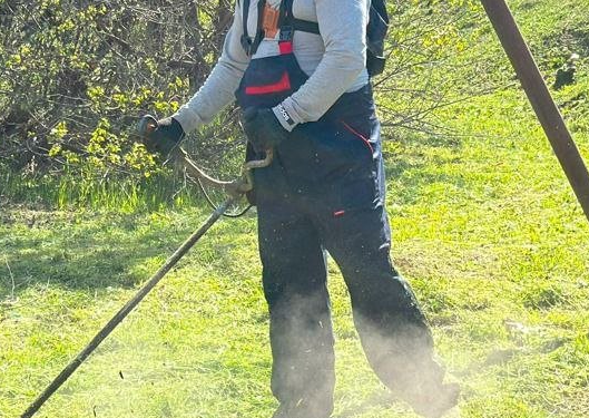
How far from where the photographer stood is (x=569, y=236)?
25.5 ft

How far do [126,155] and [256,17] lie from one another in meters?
4.91

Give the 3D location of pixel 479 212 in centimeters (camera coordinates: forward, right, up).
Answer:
(867, 124, -2)

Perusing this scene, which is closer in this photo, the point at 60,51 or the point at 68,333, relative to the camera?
the point at 68,333

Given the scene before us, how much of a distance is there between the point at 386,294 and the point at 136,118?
5.55 metres

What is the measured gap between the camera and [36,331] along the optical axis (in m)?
6.47

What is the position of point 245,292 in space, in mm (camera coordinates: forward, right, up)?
(6994, -261, -444)

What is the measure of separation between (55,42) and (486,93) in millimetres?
4457

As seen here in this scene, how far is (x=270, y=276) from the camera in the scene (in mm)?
4774

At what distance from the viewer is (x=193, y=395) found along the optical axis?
17.6ft

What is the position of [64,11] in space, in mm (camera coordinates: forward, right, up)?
(9588, -1708, 1461)

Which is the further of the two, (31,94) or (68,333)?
(31,94)

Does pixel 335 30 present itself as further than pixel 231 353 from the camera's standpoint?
No

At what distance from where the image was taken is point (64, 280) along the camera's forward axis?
742 cm

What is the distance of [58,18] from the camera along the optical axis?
379 inches

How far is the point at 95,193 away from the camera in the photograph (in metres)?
9.34

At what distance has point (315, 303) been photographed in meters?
4.77

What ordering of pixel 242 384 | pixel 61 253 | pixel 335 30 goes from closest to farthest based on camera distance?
pixel 335 30 < pixel 242 384 < pixel 61 253

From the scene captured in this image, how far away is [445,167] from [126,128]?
2.58m

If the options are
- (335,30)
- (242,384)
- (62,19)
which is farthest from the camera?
(62,19)

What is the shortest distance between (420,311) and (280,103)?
0.89 metres

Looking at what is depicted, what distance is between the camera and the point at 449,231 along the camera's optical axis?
8116 mm

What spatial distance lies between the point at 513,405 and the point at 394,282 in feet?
2.70
